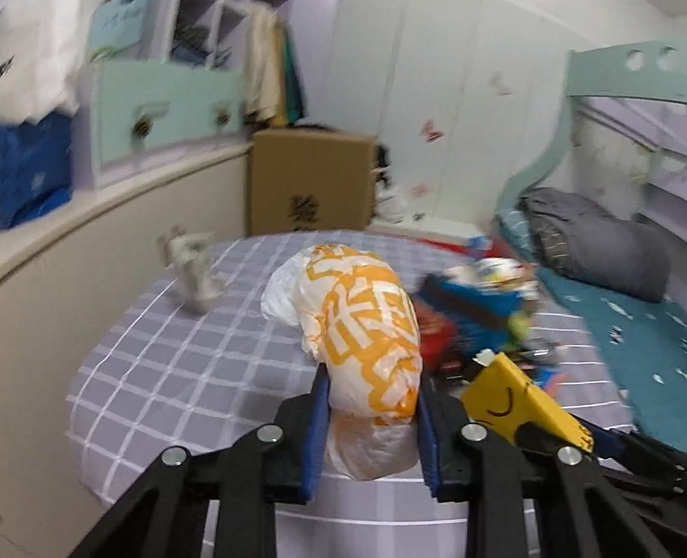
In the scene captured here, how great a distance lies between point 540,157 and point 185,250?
1951 mm

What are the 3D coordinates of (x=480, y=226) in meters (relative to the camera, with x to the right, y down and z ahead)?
(0.830, -0.331, 1.822)

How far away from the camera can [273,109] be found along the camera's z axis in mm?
1166

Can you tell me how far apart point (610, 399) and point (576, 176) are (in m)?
1.92

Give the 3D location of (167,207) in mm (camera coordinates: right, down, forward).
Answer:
(-433, -176, 691)

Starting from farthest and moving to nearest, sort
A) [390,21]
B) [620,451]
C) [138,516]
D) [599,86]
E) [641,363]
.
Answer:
[390,21] → [599,86] → [641,363] → [620,451] → [138,516]

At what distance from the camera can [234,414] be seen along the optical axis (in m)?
0.22

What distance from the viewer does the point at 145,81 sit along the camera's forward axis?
0.56 m

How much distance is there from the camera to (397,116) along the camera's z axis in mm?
1586

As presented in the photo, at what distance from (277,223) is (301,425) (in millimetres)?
1171

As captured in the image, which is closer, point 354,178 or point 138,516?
point 138,516

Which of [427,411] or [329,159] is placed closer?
[427,411]

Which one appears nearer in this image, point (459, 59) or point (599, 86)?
point (599, 86)

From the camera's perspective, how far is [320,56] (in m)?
1.40

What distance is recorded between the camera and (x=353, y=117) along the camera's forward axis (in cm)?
161.2

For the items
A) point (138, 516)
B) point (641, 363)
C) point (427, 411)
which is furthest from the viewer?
point (641, 363)

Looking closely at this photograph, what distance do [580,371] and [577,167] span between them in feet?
6.23

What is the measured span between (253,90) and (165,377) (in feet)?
3.92

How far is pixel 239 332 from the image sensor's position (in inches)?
12.17

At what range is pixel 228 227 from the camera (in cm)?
105.8

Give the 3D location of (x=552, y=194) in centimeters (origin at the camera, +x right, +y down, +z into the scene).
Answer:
(115.4, -48.8, 147.8)

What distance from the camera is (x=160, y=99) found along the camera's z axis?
644 millimetres

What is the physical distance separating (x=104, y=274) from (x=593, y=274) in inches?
67.87
